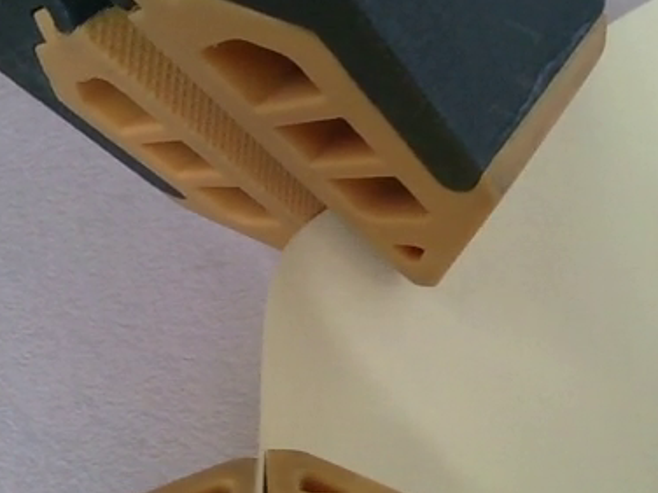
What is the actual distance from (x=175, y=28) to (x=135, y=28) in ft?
0.05

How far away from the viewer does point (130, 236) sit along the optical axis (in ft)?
0.47

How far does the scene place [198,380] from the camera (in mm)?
136

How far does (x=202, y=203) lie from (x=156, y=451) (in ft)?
0.17

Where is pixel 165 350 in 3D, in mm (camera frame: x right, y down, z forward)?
(-33, 21, 137)

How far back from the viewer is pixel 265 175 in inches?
3.59

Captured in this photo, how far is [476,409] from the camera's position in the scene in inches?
5.38

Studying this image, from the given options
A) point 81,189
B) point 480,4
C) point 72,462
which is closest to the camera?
point 480,4

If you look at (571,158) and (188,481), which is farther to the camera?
(571,158)

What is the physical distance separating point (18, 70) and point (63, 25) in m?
0.02

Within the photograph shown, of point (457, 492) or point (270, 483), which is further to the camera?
point (457, 492)

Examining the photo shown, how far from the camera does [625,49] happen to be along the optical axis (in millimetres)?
190

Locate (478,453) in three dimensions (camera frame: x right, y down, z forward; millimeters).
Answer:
(28, 39, 134)

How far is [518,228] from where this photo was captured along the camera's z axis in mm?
157

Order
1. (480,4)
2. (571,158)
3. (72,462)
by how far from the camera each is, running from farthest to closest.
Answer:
(571,158) > (72,462) > (480,4)

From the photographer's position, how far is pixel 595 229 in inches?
6.31

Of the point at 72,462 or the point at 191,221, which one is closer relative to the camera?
the point at 72,462

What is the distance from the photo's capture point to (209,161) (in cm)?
9.0

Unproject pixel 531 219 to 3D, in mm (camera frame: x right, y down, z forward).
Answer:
(45, -6, 158)

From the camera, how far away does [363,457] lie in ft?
0.44

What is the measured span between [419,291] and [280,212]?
54 millimetres

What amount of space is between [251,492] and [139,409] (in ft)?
0.20

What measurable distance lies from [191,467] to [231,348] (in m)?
0.02
